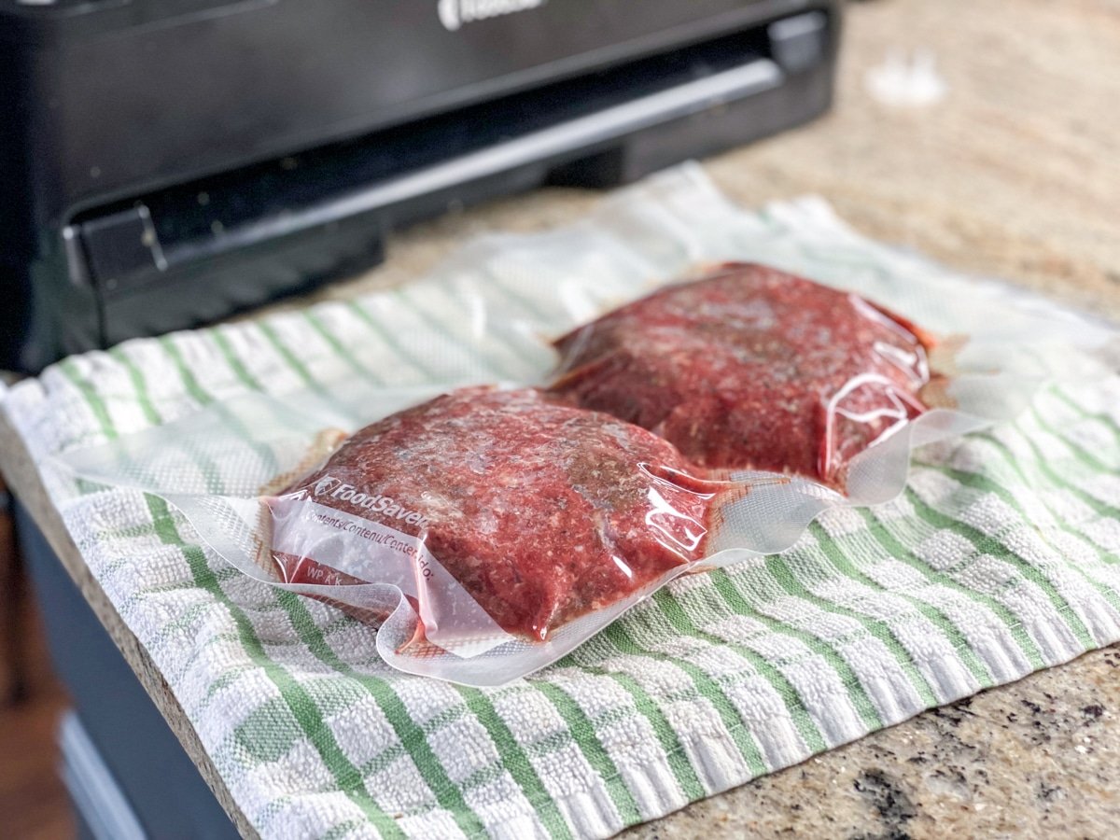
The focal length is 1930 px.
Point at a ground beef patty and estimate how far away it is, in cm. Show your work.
Pixel: (522, 502)
Opposite edges: (287, 488), (704, 528)
Size in pixels = sqrt((704 - 287)**2 + (528 - 488)**2) = 419 px
Actual size ~ 13.0 cm
Distance from the camera = focal length * actual size / size in pixels = 1930 * 13.0 / 419 = 59.9 cm
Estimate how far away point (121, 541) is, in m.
0.625
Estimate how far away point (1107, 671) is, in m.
0.598
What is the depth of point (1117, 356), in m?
0.740
